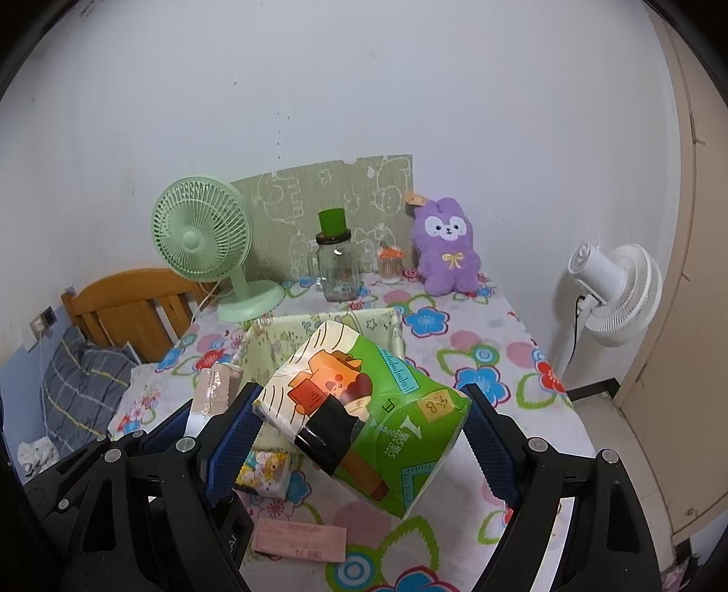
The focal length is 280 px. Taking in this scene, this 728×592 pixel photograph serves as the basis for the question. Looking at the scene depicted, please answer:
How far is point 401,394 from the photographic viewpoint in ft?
0.323

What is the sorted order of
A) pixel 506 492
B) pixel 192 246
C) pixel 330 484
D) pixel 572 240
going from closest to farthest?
pixel 506 492, pixel 330 484, pixel 192 246, pixel 572 240

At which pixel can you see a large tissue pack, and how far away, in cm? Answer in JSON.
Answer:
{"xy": [364, 410], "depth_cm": 9.8}

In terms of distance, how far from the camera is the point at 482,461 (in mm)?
83

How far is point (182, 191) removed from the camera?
385mm

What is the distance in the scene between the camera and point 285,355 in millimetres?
392

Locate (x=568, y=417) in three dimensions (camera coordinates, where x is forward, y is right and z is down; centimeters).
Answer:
(26.8, 26.6, 13.5)

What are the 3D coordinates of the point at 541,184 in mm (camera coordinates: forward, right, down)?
(555, 460, -326)

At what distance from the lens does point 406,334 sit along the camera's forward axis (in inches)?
18.33

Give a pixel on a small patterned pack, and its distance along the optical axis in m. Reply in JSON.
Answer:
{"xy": [266, 472], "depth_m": 0.251}

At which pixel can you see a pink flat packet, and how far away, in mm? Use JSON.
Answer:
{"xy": [298, 540], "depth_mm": 195}

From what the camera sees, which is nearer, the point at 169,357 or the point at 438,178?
the point at 169,357

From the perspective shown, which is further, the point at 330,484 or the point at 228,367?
the point at 330,484

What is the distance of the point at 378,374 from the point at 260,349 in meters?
0.294

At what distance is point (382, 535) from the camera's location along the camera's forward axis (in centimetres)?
20.2

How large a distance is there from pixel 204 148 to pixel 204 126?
5.8cm

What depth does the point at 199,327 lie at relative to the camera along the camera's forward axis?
0.569 metres

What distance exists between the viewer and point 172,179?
56.3cm

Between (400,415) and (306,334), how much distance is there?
291 millimetres

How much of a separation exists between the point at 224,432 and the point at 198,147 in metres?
0.734
